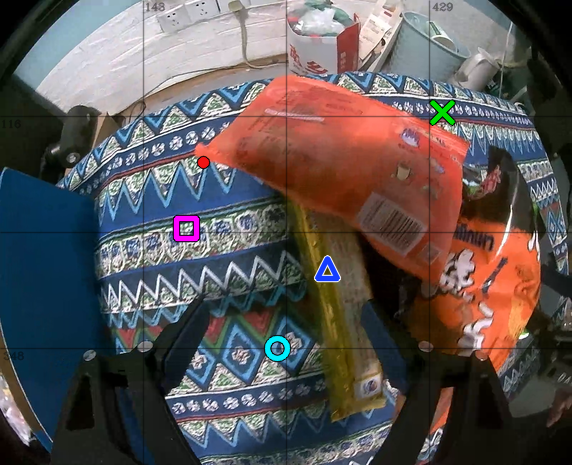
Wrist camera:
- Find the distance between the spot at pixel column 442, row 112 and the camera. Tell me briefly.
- 5.7 inches, roughly.
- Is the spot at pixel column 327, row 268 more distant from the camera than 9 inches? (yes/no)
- No.
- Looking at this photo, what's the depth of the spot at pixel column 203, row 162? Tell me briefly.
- Maybe 5.9 inches.
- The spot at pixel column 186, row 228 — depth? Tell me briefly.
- The depth is 5.7 inches.
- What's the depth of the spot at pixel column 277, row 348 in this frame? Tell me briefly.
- Around 5.6 inches.
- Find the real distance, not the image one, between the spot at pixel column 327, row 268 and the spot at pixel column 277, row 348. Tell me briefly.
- Around 2.8 inches, point to point.
